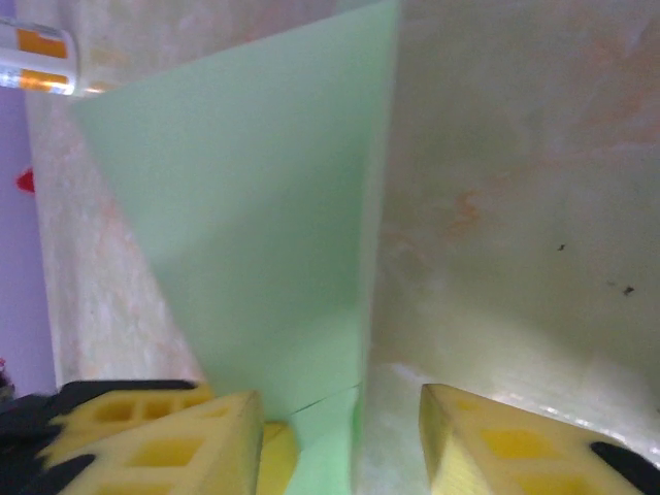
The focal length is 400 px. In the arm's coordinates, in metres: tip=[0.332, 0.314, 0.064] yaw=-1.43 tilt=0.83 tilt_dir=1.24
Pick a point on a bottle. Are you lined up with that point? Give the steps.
Bottle: pixel (37, 54)
Spot straight below the gripper: (445, 351)
Gap right in the picture ≈ -0.323 m
Gap up in the picture ≈ 0.173 m
Picture right, in the arm's axes = (cos(yaw), sin(yaw)) = (cos(-1.43), sin(-1.43)) = (0.140, -0.990)
Picture up, in the arm's axes = (-sin(yaw), cos(yaw)) = (0.990, 0.140)
Move = gap right · picture right + gap up · picture up = -0.323 · (0.140, -0.990) + 0.173 · (0.990, 0.140) = (0.126, 0.344) m
Target = tip + move = (0.332, 0.314) + (0.126, 0.344) = (0.458, 0.658) m
Distance to move = √(0.126² + 0.344²) = 0.366 m
Lined up (within 0.02 m)? 0.366 ≥ 0.02, so no
